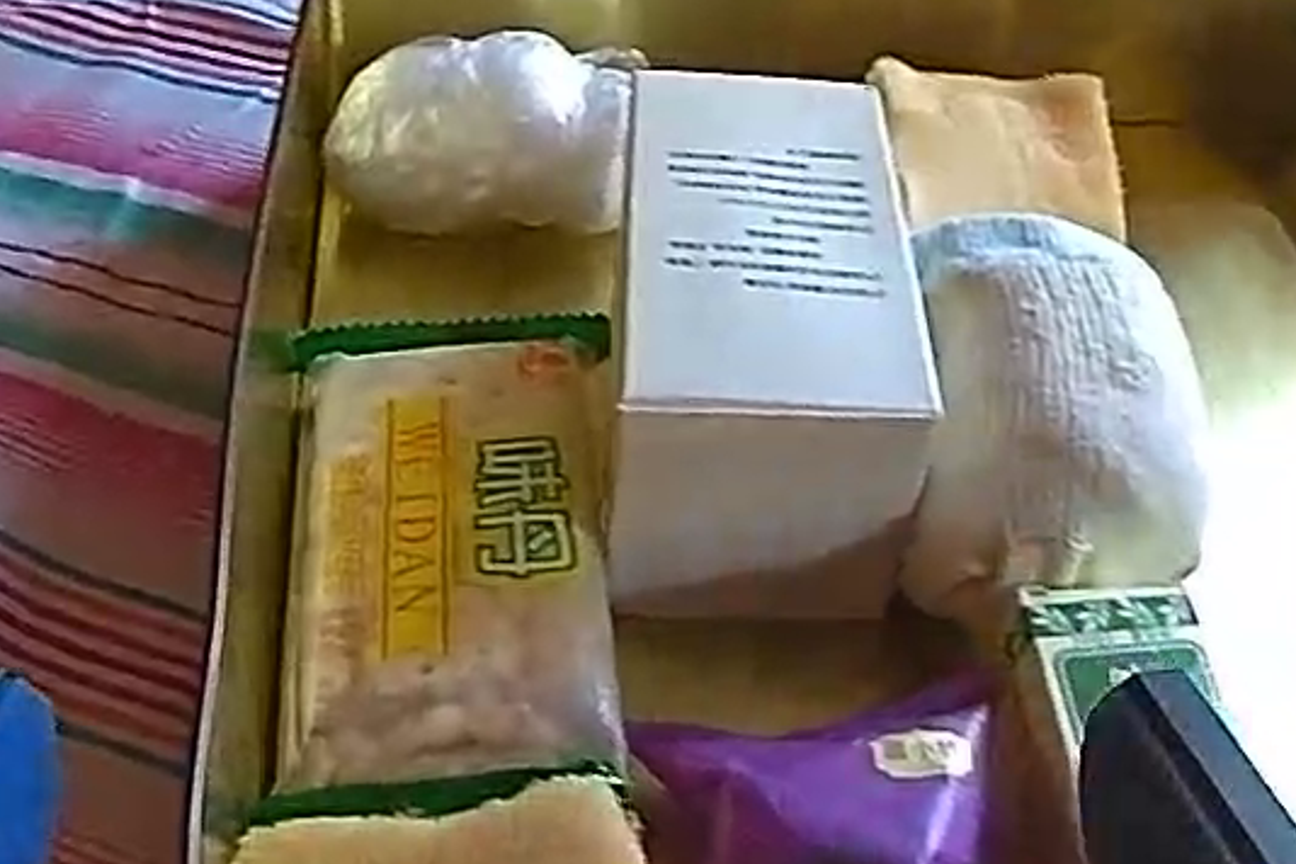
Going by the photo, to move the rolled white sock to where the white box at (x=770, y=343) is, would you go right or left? Left
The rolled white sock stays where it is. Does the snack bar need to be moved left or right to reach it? Right
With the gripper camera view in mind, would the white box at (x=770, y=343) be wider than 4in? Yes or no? No
